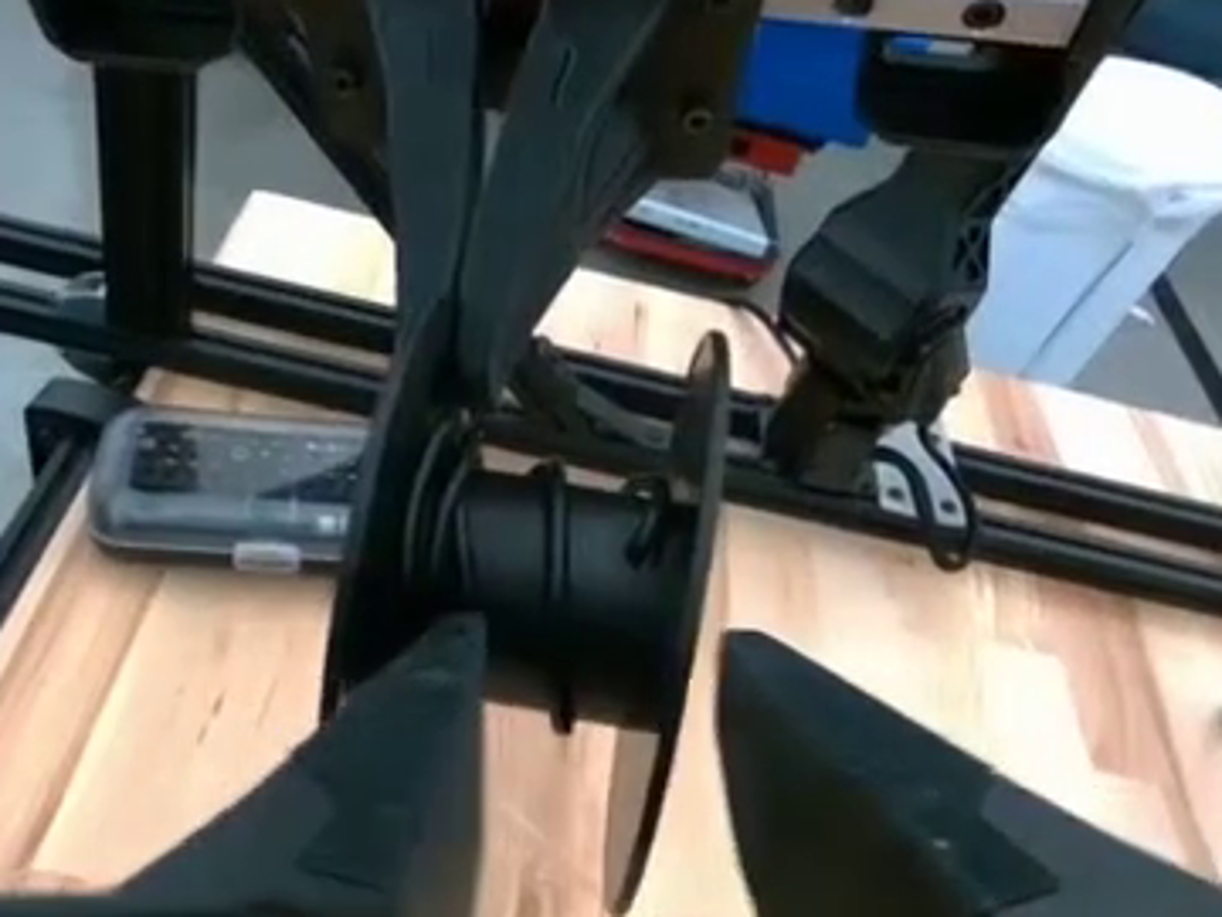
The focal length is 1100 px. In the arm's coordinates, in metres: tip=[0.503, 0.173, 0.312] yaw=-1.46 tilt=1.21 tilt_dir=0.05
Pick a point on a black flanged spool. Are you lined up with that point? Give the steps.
Black flanged spool: pixel (561, 558)
Spot straight below the gripper: below the image
Gap right in the image ≈ -0.003 m
Gap up in the image ≈ 0.020 m
Image right, in the arm's axes = (cos(yaw), sin(yaw)) = (cos(-1.46), sin(-1.46)) = (0.111, -0.994)
Image up, in the arm's axes = (-sin(yaw), cos(yaw)) = (0.994, 0.111)
Move = gap right × image right + gap up × image up = -0.003 × (0.111, -0.994) + 0.020 × (0.994, 0.111) = (0.020, 0.005) m
Goal = tip + move = (0.503, 0.173) + (0.020, 0.005) = (0.523, 0.178) m
Length of the move = √(0.020² + 0.005²) = 0.021 m
Lined up (within 0.02 m)? 0.021 ≥ 0.02, so no
